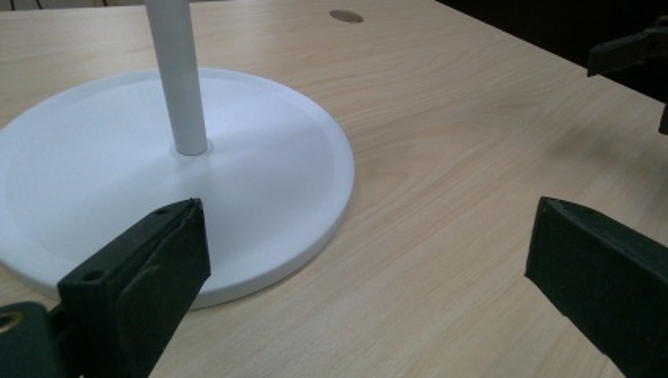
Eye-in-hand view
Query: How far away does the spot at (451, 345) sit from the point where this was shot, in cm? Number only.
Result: 16.3
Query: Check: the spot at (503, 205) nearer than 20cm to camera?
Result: No.
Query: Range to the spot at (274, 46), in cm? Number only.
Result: 36.8
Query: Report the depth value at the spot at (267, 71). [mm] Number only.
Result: 325
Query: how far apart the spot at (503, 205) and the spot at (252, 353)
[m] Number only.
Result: 0.193
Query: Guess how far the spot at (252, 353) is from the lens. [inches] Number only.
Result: 5.7
